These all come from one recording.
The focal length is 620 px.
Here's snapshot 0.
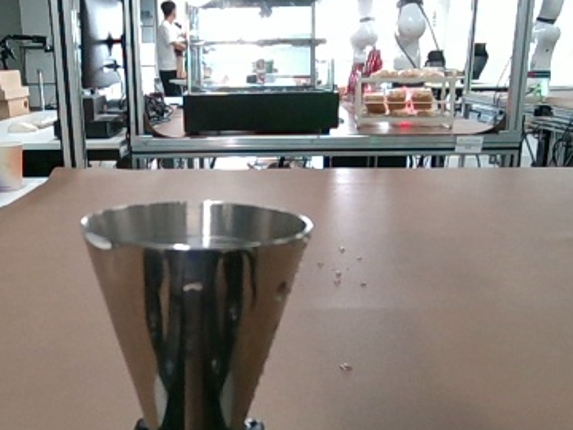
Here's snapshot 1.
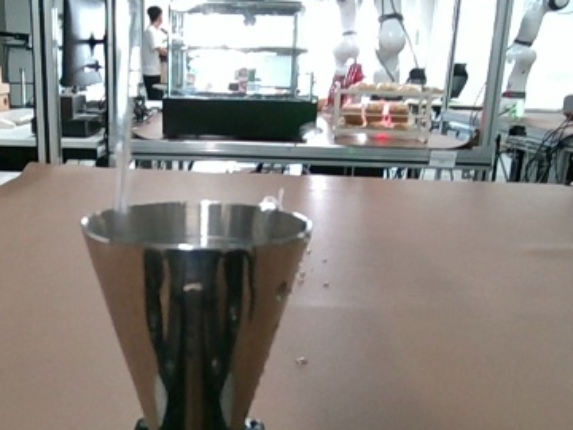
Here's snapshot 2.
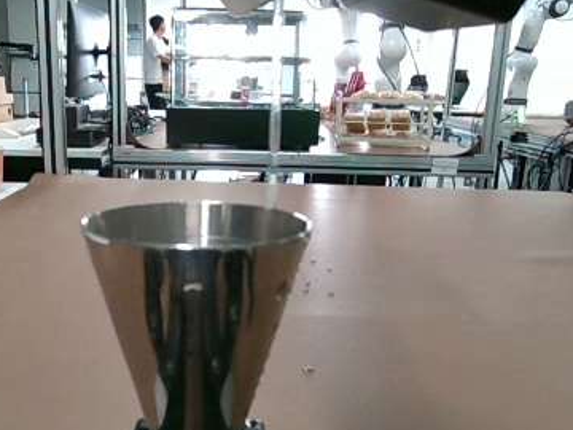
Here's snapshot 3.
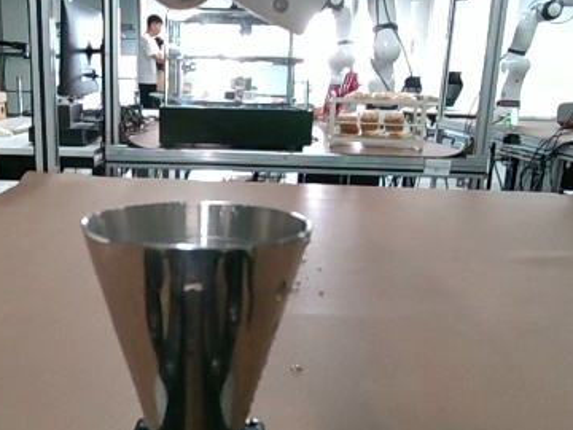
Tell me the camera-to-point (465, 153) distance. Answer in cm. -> I'd estimate 204 cm.
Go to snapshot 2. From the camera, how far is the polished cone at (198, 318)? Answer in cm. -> 11 cm from the camera.
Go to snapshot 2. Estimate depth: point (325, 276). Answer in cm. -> 71 cm, roughly.
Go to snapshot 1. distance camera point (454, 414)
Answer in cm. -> Maybe 41 cm.
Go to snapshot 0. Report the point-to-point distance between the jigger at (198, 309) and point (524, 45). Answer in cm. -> About 198 cm.
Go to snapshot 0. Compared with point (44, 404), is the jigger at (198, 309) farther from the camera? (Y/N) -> N.
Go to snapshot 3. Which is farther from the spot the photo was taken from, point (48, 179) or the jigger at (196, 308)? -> Farther: point (48, 179)
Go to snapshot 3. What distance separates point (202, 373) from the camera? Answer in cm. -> It's 11 cm away.
